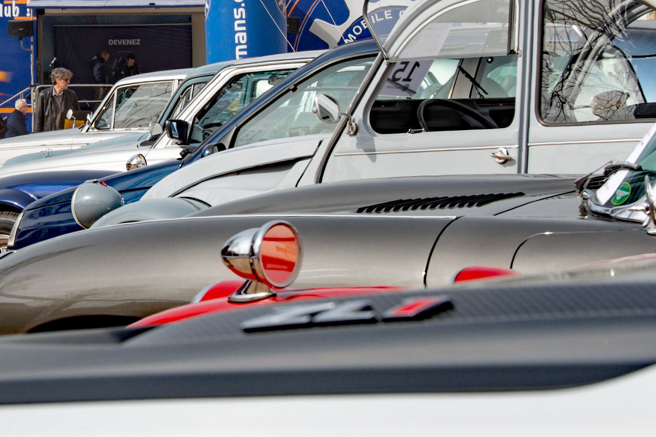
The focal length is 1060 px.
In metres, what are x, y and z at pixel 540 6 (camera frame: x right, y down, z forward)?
(0.99, -0.99, 4.94)

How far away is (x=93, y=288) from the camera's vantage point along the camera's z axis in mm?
3035

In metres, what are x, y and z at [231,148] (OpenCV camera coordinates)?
(-0.56, -0.41, 6.19)

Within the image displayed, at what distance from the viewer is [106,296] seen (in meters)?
3.02

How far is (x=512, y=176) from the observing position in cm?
430

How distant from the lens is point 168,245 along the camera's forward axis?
310cm

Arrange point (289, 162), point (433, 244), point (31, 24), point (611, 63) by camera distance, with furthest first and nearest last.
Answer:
point (31, 24)
point (289, 162)
point (611, 63)
point (433, 244)

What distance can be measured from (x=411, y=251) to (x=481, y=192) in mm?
1158

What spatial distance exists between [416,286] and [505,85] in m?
2.96

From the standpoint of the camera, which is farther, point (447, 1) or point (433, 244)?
point (447, 1)

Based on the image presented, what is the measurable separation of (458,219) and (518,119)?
2164 mm

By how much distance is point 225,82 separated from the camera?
29.0ft

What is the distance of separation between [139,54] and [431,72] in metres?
17.7

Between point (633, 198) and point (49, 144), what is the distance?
366 inches

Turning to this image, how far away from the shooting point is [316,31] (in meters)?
21.0

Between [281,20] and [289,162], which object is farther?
[281,20]

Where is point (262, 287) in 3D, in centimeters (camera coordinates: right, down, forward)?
(-13, 14, 209)

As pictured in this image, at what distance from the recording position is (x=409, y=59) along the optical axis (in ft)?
17.7

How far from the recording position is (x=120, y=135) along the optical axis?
35.7 feet

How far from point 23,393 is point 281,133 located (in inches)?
210

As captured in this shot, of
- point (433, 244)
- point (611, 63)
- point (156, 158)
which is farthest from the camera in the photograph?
point (156, 158)

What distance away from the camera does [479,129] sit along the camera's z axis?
17.1ft

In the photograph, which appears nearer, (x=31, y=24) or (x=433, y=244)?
(x=433, y=244)
